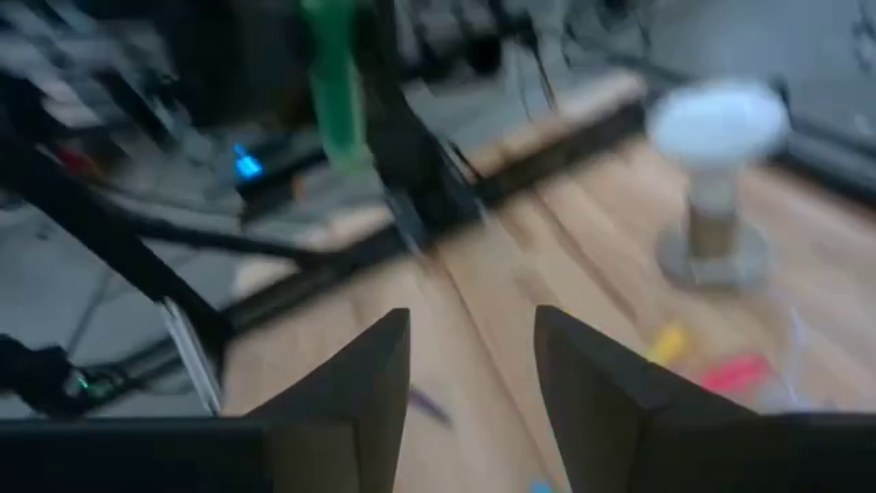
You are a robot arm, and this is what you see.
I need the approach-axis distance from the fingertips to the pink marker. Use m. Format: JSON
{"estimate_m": 0.210}
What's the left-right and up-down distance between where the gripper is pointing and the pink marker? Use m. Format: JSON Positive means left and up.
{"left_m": -0.245, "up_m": -0.165}
